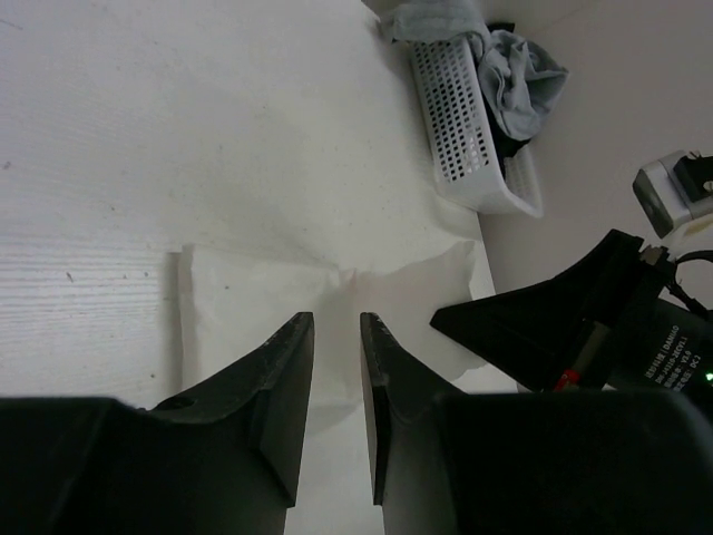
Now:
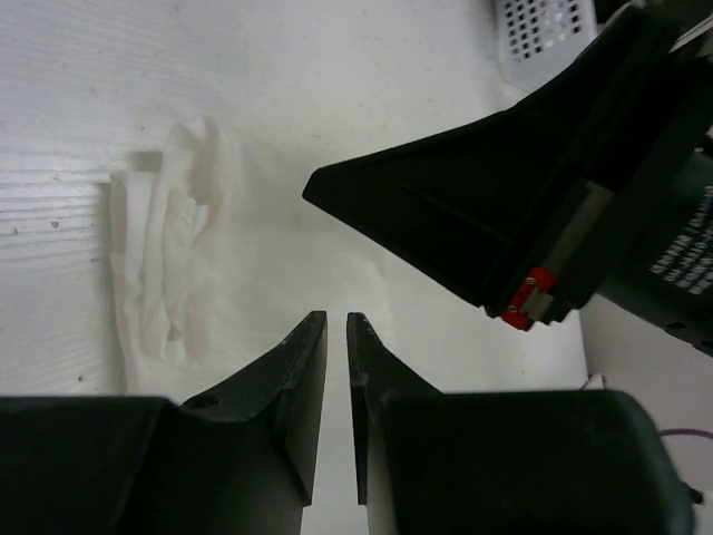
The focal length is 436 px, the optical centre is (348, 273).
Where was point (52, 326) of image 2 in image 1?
[139, 338]
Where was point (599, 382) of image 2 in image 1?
hidden
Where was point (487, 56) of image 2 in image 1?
[425, 178]
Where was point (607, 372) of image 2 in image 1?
hidden
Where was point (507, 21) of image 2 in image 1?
[439, 154]
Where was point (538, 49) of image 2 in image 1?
[462, 174]
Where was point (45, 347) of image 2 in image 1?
[134, 351]
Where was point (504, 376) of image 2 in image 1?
hidden
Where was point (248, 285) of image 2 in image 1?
[258, 327]
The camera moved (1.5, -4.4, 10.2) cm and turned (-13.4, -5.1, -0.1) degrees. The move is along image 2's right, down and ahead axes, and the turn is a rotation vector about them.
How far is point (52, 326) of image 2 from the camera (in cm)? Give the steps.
Same point in image 1: (139, 338)
Lens distortion: small
Without the rotation = (139, 338) rotated by (13.4, 5.1, 0.1) degrees = (186, 235)
Shift in x = 186 − 52 = 134 px
Pixels from centre = 186 − 348 = -162 px
Depth = (focal length × move right − pixels from centre × move ahead) / shift = (436 × 1.5 − (-162) × 10.2) / 134 = (654 − (-1652.4)) / 134 = 2306.4 / 134 = 17.2 cm
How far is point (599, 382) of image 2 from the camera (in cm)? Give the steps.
Same point in image 1: hidden, so can't triangulate
Estimated depth ≈ 67.9 cm
